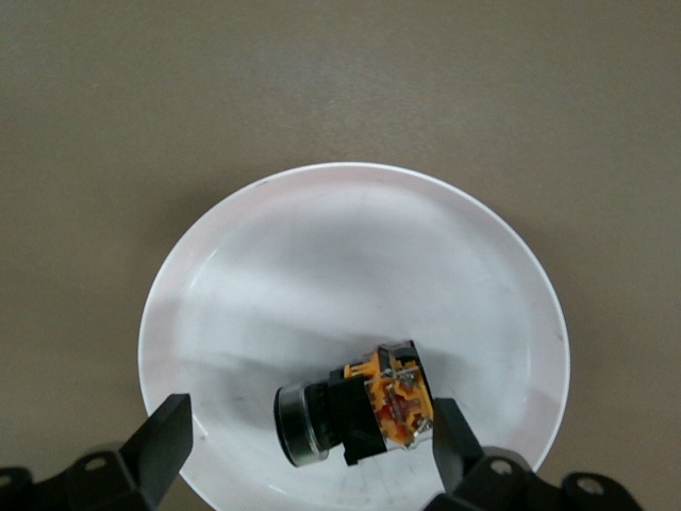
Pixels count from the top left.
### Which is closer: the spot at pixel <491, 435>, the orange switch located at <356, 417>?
the orange switch located at <356, 417>

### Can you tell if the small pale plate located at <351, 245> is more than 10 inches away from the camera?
nope

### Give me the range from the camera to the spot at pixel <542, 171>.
6.8 inches

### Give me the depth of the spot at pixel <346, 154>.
6.9 inches

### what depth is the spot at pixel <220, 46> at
6.7 inches

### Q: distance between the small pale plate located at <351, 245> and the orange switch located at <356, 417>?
2.8 inches

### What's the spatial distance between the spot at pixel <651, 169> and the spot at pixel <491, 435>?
5.3 inches

